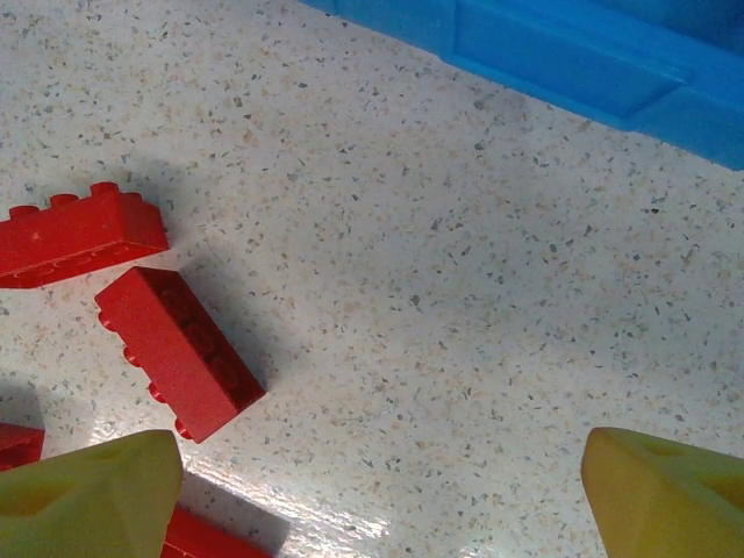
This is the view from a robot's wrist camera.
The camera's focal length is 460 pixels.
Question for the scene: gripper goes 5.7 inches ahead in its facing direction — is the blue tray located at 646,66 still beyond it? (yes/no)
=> no
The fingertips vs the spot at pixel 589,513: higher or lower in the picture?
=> The fingertips are higher in the picture.
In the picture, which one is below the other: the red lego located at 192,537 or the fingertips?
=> In the picture, the red lego located at 192,537 is below the fingertips.
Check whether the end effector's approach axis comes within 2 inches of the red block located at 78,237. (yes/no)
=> no
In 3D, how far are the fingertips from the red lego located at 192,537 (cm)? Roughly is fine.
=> Around 12 centimetres to the red lego located at 192,537.
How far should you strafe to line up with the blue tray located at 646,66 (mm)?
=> 76 millimetres right or so.
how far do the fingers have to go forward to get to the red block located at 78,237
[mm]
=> Estimated 82 millimetres.
